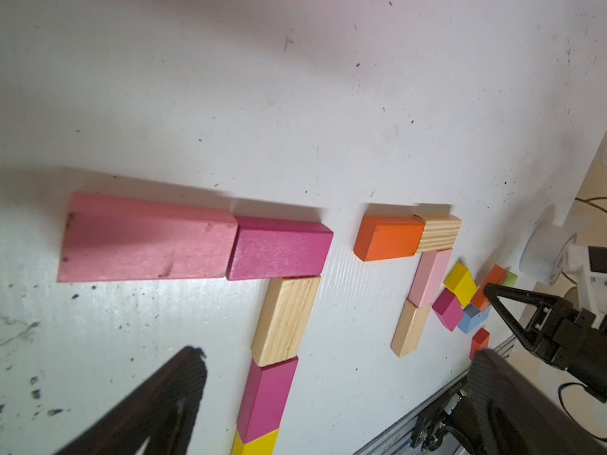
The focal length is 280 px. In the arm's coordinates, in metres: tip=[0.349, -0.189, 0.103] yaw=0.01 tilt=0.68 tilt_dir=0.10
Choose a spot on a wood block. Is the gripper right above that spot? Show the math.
Wood block: at (280, 248)
Spot straight below the gripper: (254, 261)
Offset right in the image: about 0.015 m
Offset up in the image: about 0.002 m
Image right, in the arm's axes = (cos(yaw), sin(yaw)) = (cos(0.01), sin(0.01)) = (1.000, 0.010)
Image up, in the arm's axes = (-sin(yaw), cos(yaw)) = (-0.010, 1.000)
Move = offset right * image right + offset up * image up = 0.015 * (1.000, 0.010) + 0.002 * (-0.010, 1.000) = (0.015, 0.002) m
Goal = tip + move = (0.349, -0.189) + (0.015, 0.002) = (0.364, -0.187) m
Length of the move = sqrt(0.015^2 + 0.002^2) = 0.015 m
Lined up (within 0.02 m)? 0.015 < 0.02, so yes
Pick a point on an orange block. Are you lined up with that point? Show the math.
Orange block: at (389, 237)
Spot straight below the gripper: (254, 261)
Offset right in the image: about 0.103 m
Offset up in the image: about -0.023 m, after correcting for the viewing angle (in raw pixels, the point is above the landing spot)
Image right, in the arm's axes = (cos(yaw), sin(yaw)) = (cos(0.01), sin(0.01)) = (1.000, 0.010)
Image up, in the arm's axes = (-sin(yaw), cos(yaw)) = (-0.010, 1.000)
Move = offset right * image right + offset up * image up = 0.103 * (1.000, 0.010) + (-0.023) * (-0.010, 1.000) = (0.103, -0.022) m
Goal = tip + move = (0.349, -0.189) + (0.103, -0.022) = (0.452, -0.211) m
Length of the move = sqrt(0.103^2 + (-0.022)^2) = 0.105 m
Lined up (within 0.02 m)? 0.105 >= 0.02, so no
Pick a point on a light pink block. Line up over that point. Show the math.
Light pink block: at (434, 262)
Spot straight below the gripper: (254, 261)
Offset right in the image: about 0.169 m
Offset up in the image: about -0.073 m
Image right, in the arm's axes = (cos(yaw), sin(yaw)) = (cos(0.01), sin(0.01)) = (1.000, 0.010)
Image up, in the arm's axes = (-sin(yaw), cos(yaw)) = (-0.010, 1.000)
Move = offset right * image right + offset up * image up = 0.169 * (1.000, 0.010) + (-0.073) * (-0.010, 1.000) = (0.170, -0.071) m
Goal = tip + move = (0.349, -0.189) + (0.170, -0.071) = (0.519, -0.260) m
Length of the move = sqrt(0.170^2 + (-0.071)^2) = 0.184 m
Lined up before moving (within 0.02 m)? 0.184 >= 0.02, so no
